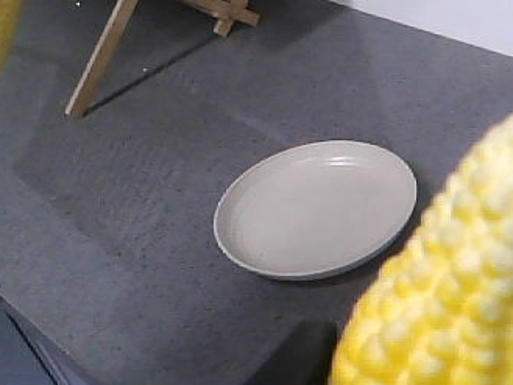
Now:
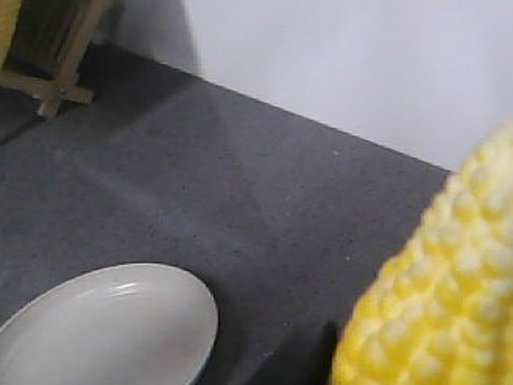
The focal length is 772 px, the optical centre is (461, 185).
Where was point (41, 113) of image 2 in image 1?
[216, 30]
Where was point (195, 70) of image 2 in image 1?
[346, 1]
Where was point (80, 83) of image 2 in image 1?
[248, 7]
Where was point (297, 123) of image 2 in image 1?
[444, 44]
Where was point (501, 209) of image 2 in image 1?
moved
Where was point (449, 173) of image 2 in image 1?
out of view
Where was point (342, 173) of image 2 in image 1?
[493, 82]
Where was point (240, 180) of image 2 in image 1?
[402, 86]
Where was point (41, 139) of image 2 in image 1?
[219, 53]
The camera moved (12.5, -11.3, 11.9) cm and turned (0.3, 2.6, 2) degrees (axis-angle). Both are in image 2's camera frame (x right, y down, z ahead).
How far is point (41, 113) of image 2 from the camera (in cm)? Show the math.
Same point in image 1: (216, 30)
Lens distortion: small
Corrected for the turn = (216, 30) rotated by (-0.3, -2.6, -2) degrees = (172, 41)
Disparity in x = 172 - 41 = 131 px
Pixels from centre = 172 - 461 = -289 px
Depth = (focal length · move right - pixels from centre · move ahead) / disparity = (772 · 12.5 - (-289) · 11.9) / 131 = (9650 - (-3439.1)) / 131 = 13089.1 / 131 = 99.9 cm
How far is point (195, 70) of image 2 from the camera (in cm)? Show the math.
Same point in image 1: (346, 1)
Lens distortion: small
Corrected for the turn = (346, 1) rotated by (-0.3, -2.6, -2) degrees = (304, 9)
Disparity in x = 304 - 195 = 109 px
Pixels from centre = 304 - 461 = -157 px
Depth = (focal length · move right - pixels from centre · move ahead) / disparity = (772 · 12.5 - (-157) · 11.9) / 109 = (9650 - (-1868.3)) / 109 = 11518.3 / 109 = 105.7 cm
